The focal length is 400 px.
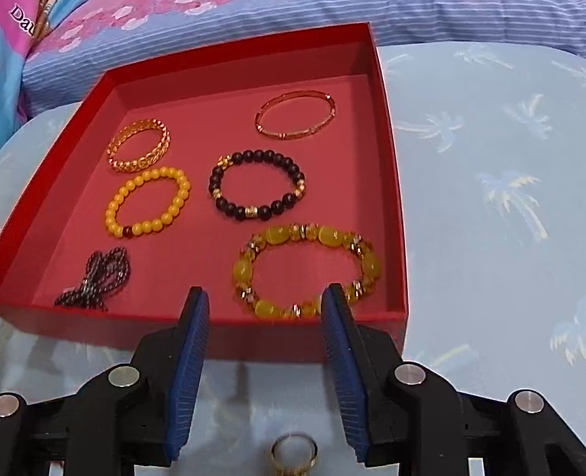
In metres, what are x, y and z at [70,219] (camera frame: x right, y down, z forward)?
(-0.172, -0.012, 0.281)

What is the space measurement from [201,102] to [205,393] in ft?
0.82

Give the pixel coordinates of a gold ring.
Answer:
[294, 459]

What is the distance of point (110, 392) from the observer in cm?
7.0

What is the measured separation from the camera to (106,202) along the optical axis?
0.28 m

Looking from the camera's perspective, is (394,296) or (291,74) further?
(291,74)

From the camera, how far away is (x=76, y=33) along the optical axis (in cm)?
46.4

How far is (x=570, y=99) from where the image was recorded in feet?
0.83

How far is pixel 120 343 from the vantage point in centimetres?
19.6

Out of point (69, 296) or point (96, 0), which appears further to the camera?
point (96, 0)

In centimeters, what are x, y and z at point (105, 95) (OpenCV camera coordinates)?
(-17.0, -12.8, 32.6)

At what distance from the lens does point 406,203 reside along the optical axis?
23.0 centimetres

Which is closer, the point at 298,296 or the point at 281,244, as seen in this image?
the point at 298,296

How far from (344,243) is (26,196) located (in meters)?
0.21

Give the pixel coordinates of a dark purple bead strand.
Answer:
(97, 279)

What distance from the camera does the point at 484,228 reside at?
0.685 feet

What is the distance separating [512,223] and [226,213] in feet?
0.56

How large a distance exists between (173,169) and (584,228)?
27.7cm

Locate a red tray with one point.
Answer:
[386,152]

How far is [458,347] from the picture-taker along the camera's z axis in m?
0.18
